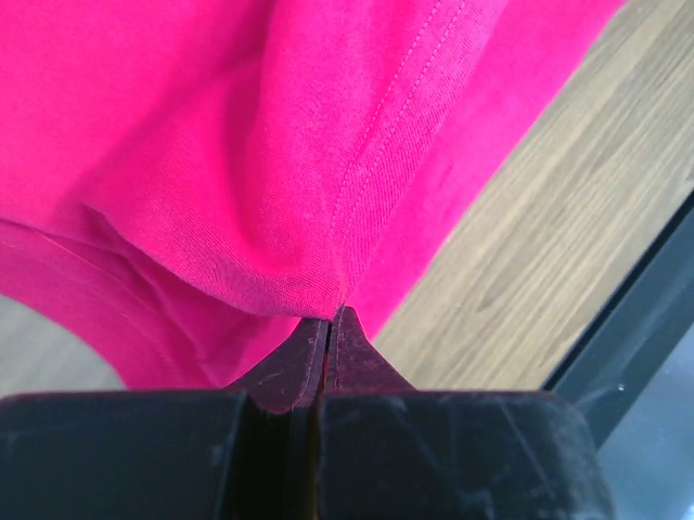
The distance from the camera to the spot at (640, 262) is 33.6 cm.
The distance from the camera to the spot at (413, 317) is 23.4 cm.
The distance from the camera to the spot at (614, 267) is 31.7 cm.
The distance from the camera to the spot at (133, 360) is 16.6 cm.
